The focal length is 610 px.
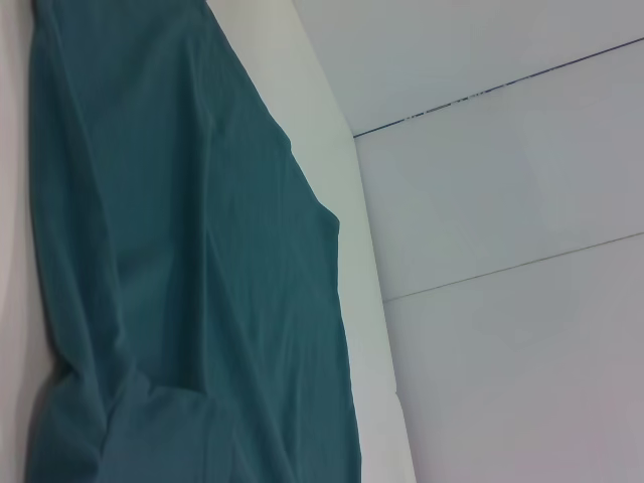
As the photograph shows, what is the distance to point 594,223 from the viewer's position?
40.03 inches

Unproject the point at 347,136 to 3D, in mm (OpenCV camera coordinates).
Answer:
(63, -215, 1199)

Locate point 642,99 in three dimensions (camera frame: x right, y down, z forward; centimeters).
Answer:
(57.4, -25.8, 108.7)

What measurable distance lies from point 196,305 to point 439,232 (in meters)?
0.816

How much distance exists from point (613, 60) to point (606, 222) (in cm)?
34.1

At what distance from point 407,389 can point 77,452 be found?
828 mm

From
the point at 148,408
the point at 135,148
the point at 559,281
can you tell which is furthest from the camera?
the point at 559,281

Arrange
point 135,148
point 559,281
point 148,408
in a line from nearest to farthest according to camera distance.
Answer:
point 148,408 → point 135,148 → point 559,281

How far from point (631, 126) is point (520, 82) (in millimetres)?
222

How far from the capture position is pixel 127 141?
35.7cm

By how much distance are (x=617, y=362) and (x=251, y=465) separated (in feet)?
2.375

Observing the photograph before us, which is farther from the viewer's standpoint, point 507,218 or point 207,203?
point 507,218

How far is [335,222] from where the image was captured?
2.608 ft

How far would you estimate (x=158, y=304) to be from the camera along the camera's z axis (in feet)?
1.102

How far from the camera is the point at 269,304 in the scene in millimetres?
512

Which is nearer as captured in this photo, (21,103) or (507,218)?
(21,103)

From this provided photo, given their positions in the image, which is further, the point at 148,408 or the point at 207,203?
the point at 207,203

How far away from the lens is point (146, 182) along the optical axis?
365 mm

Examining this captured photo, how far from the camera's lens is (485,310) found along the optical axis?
1019 mm

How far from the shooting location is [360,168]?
1244 mm

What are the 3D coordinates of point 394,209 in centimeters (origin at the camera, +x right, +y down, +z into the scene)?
(15.3, -6.9, 117.4)

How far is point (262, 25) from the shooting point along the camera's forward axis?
0.774 metres

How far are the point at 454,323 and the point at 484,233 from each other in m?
0.173
